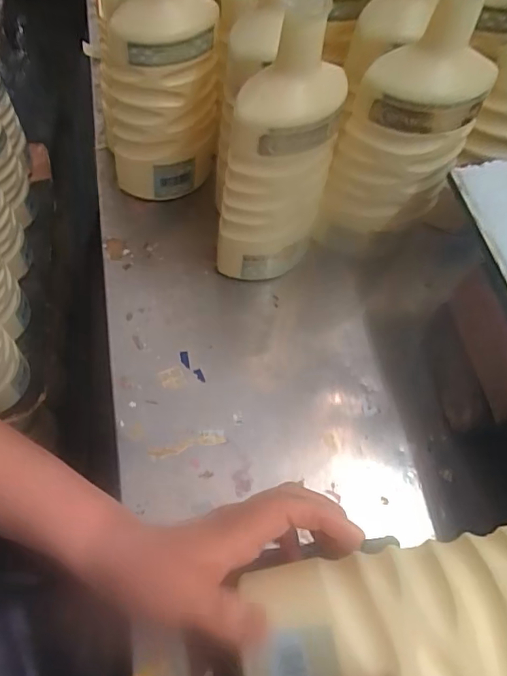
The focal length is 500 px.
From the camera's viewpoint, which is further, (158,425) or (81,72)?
(81,72)

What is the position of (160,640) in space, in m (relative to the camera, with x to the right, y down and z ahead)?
(-0.068, 0.219, 0.331)

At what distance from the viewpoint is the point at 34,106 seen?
137.9 centimetres

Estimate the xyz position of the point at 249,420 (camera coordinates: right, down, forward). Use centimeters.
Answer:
(-0.8, 7.6, 44.4)

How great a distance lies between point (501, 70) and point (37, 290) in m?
0.65

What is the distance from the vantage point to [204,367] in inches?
18.35

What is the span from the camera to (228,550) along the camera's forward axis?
0.864 feet

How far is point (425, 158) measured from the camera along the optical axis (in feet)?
1.53

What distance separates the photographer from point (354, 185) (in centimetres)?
49.6

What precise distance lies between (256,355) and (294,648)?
0.901 ft

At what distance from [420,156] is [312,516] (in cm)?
32.7

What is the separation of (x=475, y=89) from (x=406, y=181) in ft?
0.25

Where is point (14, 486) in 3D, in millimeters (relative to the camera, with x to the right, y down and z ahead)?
(-154, 96, 290)

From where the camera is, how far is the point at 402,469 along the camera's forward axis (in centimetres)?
43.7

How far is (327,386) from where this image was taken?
0.47 m

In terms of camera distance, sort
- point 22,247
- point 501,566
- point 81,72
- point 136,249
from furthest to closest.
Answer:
point 81,72
point 22,247
point 136,249
point 501,566

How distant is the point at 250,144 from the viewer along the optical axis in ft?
1.36

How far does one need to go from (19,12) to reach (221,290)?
1112 mm

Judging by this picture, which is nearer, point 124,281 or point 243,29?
point 243,29

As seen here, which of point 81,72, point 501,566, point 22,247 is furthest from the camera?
point 81,72

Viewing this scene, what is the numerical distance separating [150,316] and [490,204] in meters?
0.30

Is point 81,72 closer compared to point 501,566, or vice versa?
point 501,566

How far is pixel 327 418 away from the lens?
449 millimetres
